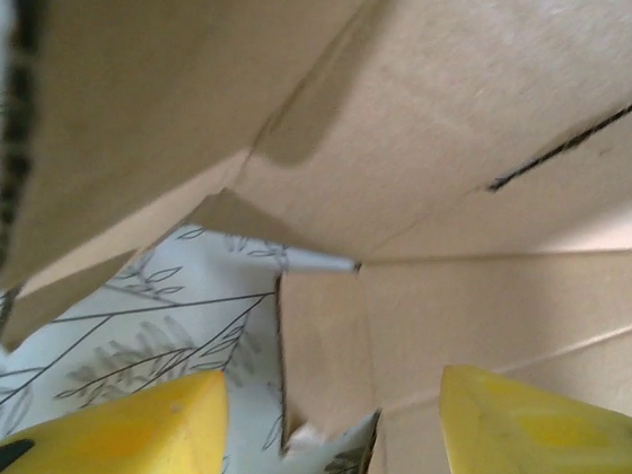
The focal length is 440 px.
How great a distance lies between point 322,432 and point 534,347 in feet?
0.399

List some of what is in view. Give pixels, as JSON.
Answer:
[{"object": "paper box", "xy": [493, 93]}]

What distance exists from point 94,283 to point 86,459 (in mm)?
45

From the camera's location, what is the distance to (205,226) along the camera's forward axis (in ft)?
0.382

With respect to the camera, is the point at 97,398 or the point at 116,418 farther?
the point at 97,398

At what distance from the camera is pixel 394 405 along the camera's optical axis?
0.487ft

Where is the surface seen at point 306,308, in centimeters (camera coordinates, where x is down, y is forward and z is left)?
(2.1, 13.2, 0.3)

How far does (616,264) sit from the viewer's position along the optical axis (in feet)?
0.869

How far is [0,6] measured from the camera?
0.095m

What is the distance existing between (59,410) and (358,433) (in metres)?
0.086

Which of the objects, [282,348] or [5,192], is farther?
[282,348]

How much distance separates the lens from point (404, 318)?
15.5 centimetres

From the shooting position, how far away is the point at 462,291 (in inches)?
6.90

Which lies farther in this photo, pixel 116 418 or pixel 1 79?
pixel 1 79

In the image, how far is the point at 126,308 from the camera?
10.4cm

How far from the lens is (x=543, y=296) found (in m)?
0.211

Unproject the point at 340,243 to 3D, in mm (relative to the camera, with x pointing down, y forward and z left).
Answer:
(2, 135, -8)

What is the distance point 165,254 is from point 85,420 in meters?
0.046
